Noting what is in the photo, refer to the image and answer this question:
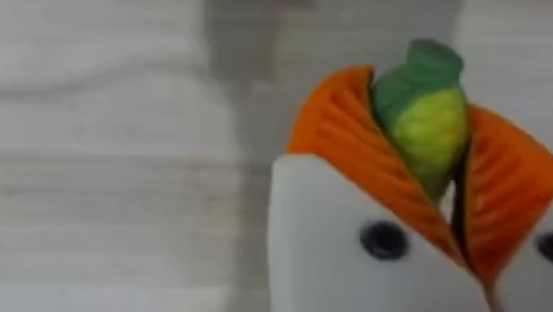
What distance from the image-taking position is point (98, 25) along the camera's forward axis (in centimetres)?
25.4

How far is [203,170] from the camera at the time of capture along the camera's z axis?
299 millimetres

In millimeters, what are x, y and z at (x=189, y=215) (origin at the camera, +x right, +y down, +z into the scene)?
(-45, 30, 312)

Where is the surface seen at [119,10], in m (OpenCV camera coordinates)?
(-0.067, -0.062, 0.252)

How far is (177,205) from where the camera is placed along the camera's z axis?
0.31 metres

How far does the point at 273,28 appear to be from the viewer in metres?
0.26

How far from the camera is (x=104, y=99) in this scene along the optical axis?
27.3 cm

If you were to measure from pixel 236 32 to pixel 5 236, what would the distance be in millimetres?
160

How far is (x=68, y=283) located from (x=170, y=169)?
0.09 m

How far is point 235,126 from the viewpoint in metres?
0.29

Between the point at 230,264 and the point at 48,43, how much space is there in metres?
0.15

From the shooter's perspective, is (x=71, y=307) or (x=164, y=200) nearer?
(x=164, y=200)

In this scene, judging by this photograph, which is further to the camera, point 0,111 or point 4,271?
point 4,271

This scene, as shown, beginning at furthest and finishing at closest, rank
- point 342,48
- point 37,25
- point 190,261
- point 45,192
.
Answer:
point 190,261 → point 45,192 → point 342,48 → point 37,25

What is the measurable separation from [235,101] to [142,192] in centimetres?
6.8

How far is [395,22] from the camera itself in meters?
0.27

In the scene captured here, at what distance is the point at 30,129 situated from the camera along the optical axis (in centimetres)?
27.6
